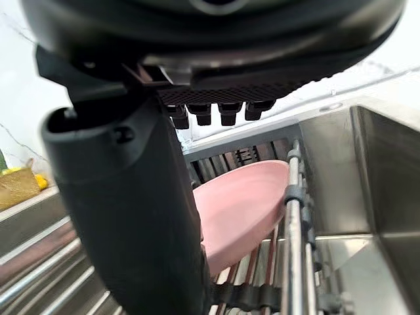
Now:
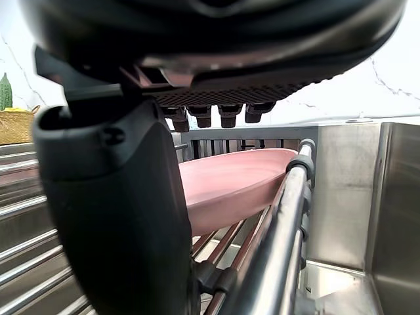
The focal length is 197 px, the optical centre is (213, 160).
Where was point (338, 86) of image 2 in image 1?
hidden
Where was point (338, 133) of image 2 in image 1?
[316, 123]
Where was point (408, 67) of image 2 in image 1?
hidden
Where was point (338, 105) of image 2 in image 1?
[311, 88]
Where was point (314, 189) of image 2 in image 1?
[308, 176]
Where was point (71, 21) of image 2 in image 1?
on the gripper
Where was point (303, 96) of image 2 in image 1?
hidden
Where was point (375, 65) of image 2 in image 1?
hidden
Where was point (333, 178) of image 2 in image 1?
[322, 163]
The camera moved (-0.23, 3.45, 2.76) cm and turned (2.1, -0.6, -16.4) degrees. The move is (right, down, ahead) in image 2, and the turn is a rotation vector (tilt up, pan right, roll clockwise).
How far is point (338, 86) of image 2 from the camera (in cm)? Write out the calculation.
In image 1: hidden, so can't triangulate
Estimated depth: about 35.6 cm
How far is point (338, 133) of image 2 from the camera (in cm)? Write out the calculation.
In image 1: (316, 123)
Lens distortion: small
Corrected for the turn = (316, 123) rotated by (-2.1, 0.6, 16.4) degrees = (324, 161)
Disparity in y = 161 - 133 = 28 px
Pixels from centre = 161 - 160 = 1 px
Depth = (focal length * move down - pixels from centre * move ahead) / disparity = (197 * 3.45 - 1 * 2.76) / 28 = (679.65 - 2.76) / 28 = 676.89 / 28 = 24.2 cm
